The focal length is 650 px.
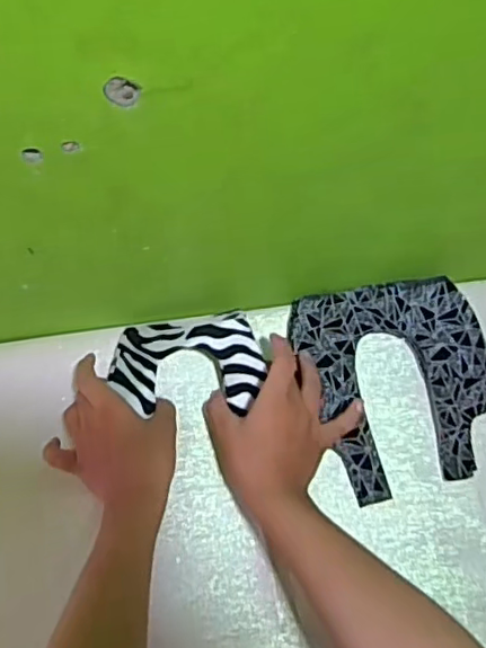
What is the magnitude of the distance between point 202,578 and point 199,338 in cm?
19.5

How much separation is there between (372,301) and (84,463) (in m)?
0.303

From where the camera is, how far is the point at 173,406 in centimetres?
60.1

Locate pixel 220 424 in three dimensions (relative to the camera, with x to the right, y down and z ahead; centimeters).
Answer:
(-2.2, 8.0, 58.1)

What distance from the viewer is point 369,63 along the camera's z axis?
0.350 meters

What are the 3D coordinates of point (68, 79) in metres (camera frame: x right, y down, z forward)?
(-0.094, -0.131, 0.324)

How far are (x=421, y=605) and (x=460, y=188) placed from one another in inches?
11.26

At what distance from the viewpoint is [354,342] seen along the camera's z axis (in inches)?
24.79

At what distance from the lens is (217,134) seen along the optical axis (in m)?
0.383

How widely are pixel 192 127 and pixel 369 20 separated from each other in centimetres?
11.7

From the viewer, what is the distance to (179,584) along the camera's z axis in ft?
1.889

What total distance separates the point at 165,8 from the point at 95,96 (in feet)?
0.237

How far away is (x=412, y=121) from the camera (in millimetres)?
412

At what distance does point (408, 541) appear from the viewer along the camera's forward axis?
0.596 metres

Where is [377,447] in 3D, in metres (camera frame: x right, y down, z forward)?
(0.116, 0.103, 0.620)

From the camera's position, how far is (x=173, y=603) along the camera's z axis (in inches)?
22.48

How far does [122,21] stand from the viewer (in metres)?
0.291
